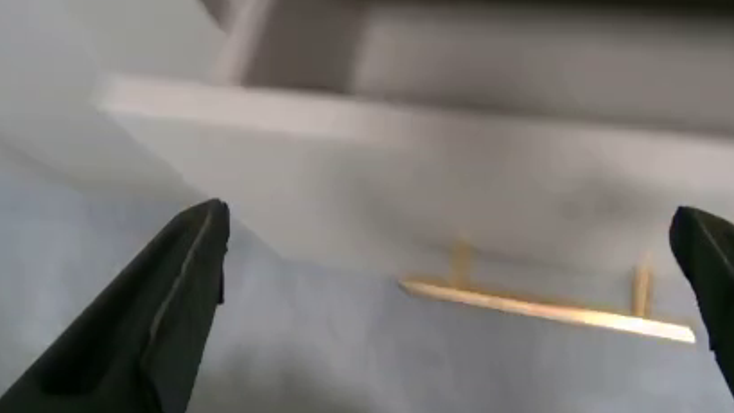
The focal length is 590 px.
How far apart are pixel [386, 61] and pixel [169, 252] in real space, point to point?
15.3 in

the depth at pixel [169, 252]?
4.5 in

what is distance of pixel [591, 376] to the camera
25.7 in

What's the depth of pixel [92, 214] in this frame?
36.5 in

